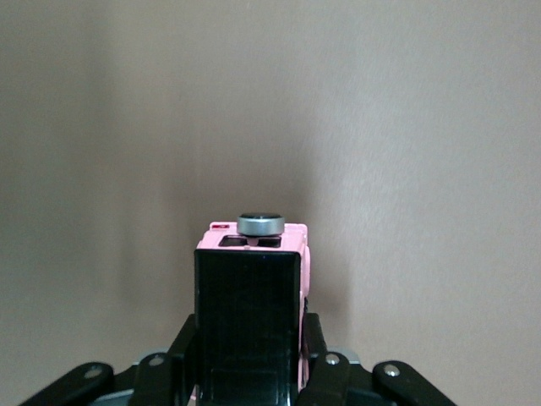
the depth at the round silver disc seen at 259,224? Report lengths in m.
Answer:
0.132 m
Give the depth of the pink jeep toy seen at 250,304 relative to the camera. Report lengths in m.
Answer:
0.120 m
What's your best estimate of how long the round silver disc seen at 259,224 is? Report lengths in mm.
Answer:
19 mm
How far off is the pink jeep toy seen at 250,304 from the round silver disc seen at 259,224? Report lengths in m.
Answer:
0.031 m
